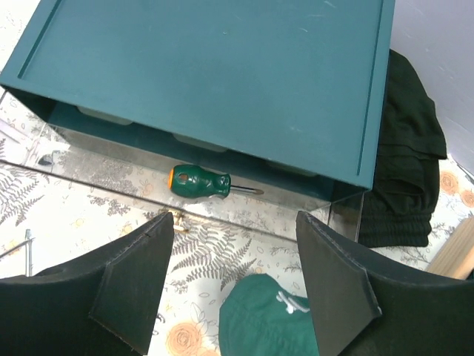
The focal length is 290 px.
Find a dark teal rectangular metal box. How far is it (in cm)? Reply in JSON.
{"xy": [222, 66], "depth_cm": 26.7}
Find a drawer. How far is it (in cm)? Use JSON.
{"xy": [296, 189], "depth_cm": 32.5}
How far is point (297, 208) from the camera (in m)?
0.399
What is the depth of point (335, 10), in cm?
29.9
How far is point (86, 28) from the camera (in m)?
0.258
